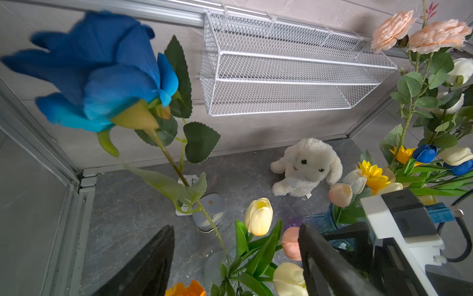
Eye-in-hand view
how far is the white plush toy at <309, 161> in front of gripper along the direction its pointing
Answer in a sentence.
Ignoring sideways offset, the white plush toy at <309, 161> is ahead of the fingertips along the gripper's pointing direction by 32.1 cm.

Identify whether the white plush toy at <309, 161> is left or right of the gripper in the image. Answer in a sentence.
The white plush toy at <309, 161> is positioned to the gripper's right.

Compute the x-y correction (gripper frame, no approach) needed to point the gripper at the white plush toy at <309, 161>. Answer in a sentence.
In gripper coordinates, pointing the fingers straight at the white plush toy at <309, 161> calls for a shift of 20.2 cm right and 16.4 cm down.

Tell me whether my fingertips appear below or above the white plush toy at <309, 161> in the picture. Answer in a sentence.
In the picture, the fingertips are below the white plush toy at <309, 161>.

